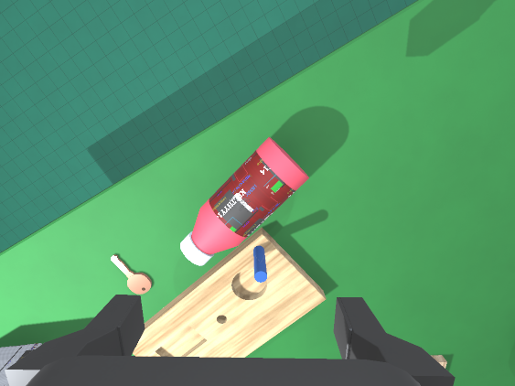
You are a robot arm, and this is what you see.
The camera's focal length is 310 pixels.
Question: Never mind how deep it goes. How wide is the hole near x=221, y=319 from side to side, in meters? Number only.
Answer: 0.011

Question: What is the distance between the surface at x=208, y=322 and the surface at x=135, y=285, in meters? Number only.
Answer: 0.084

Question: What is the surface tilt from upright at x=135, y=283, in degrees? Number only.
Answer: 90

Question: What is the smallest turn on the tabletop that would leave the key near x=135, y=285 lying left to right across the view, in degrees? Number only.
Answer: 56

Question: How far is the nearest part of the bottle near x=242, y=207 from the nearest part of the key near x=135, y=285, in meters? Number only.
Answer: 0.066

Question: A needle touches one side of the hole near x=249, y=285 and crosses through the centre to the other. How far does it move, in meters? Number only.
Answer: 0.036

